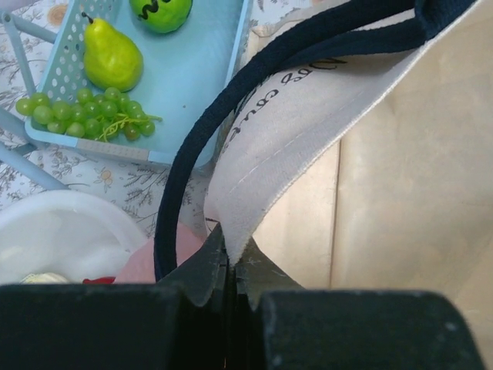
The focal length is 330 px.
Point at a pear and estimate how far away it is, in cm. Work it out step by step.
Location: (109, 58)
Opposite edges: (84, 53), (142, 55)
Size in pixels = √((142 - 84)² + (55 - 53)²) = 58 px
Physical size ≈ 6.8 cm
Distance from the camera = focal length × physical size / size in pixels = 330 × 6.8 / 58 = 38.7 cm
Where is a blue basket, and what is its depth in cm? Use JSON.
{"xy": [202, 92], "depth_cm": 43.7}
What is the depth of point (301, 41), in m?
0.128
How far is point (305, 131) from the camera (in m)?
0.114
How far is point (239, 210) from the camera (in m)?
0.112
